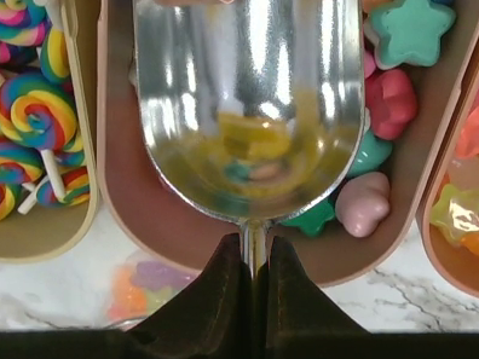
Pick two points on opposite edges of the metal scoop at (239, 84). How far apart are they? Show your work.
Physical span ≈ 6.0 cm
Opposite edges: (136, 88), (362, 80)
Apparent span = √((362 - 136)² + (88 - 80)²) = 226 px
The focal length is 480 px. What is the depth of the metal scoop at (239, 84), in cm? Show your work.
Depth = focal length · physical span / apparent span = 480 · 6.0 / 226 = 12.7 cm
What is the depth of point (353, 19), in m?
0.13
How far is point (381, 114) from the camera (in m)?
0.16
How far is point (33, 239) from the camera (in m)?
0.17
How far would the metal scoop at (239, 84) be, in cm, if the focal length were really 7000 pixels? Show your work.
Depth = focal length · physical span / apparent span = 7000 · 6.0 / 226 = 185.8 cm
